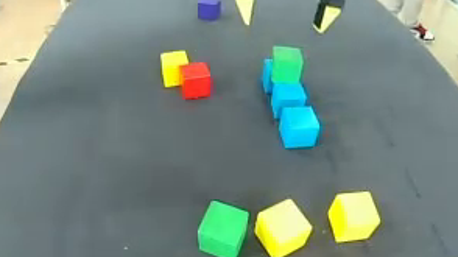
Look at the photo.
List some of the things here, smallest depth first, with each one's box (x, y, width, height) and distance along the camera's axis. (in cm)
yellow cube: [329, 192, 53, 51], 24.8 cm
blue cube: [279, 106, 40, 44], 30.8 cm
green cube: [271, 47, 33, 37], 32.9 cm
blue cube: [271, 83, 36, 35], 33.9 cm
red cube: [181, 62, 31, 38], 34.3 cm
yellow cube: [160, 50, 30, 37], 35.7 cm

